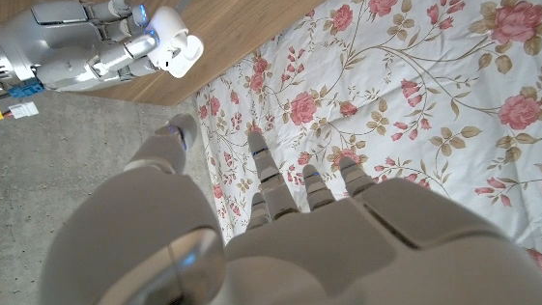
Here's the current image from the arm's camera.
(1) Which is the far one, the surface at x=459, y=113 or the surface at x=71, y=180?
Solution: the surface at x=71, y=180
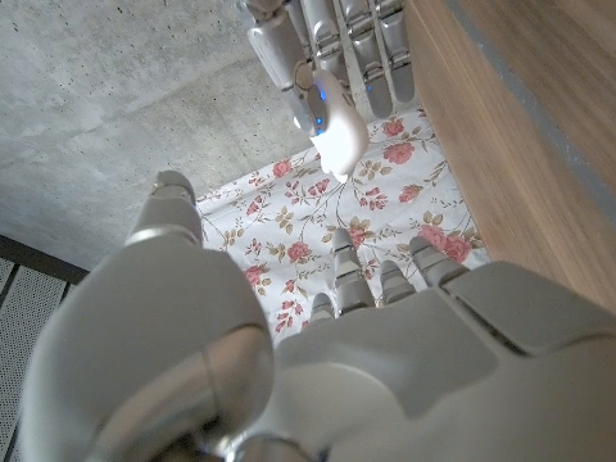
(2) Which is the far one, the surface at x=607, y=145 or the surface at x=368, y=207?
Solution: the surface at x=368, y=207
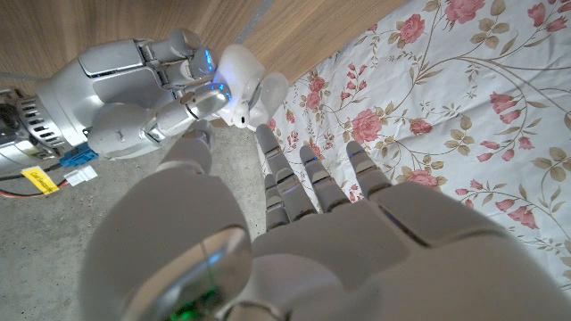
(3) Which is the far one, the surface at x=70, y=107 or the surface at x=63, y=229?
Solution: the surface at x=63, y=229
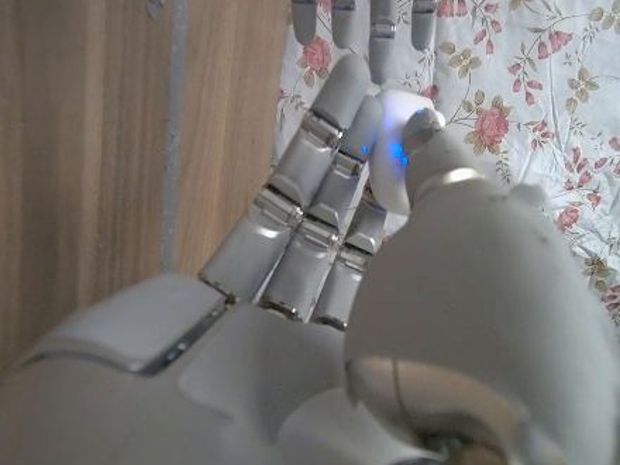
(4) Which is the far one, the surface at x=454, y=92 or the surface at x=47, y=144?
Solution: the surface at x=454, y=92
